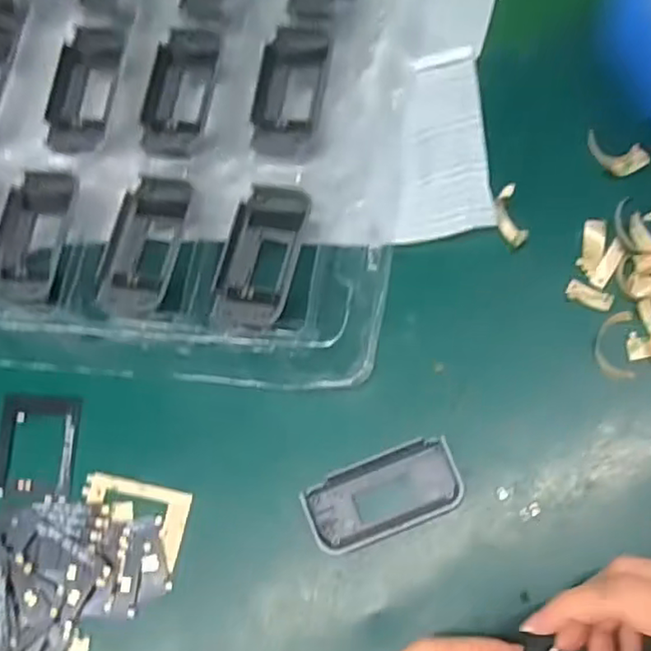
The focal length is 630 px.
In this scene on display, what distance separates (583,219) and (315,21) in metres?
0.18

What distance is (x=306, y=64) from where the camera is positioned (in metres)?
0.39

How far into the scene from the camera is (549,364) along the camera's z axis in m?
0.31

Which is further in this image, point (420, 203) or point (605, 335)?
point (420, 203)

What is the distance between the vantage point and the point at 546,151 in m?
0.35

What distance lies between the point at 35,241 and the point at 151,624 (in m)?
0.21

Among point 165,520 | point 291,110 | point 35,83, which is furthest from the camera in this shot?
point 35,83

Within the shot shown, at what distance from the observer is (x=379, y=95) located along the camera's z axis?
1.235ft

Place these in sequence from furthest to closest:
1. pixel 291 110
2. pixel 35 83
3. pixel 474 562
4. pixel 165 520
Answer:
pixel 35 83 > pixel 291 110 > pixel 165 520 > pixel 474 562

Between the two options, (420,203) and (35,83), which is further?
(35,83)

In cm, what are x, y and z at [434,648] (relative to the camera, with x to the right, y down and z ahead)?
(4.5, 13.3, 23.4)

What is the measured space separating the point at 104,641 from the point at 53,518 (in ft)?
0.22

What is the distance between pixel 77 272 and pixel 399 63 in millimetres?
200

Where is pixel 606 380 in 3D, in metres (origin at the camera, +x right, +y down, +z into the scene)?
(0.142, 0.027, 0.299)

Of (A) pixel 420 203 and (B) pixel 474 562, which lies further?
(A) pixel 420 203

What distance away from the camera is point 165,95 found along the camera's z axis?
406 mm

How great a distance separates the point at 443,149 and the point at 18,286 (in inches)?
9.02

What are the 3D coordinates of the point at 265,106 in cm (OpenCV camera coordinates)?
(-2.4, -10.7, 38.4)

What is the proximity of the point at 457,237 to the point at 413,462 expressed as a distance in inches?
4.71

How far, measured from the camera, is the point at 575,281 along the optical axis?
32.3cm

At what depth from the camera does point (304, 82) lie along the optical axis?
1.261ft

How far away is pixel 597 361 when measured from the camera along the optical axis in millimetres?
304

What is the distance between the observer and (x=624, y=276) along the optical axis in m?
0.32
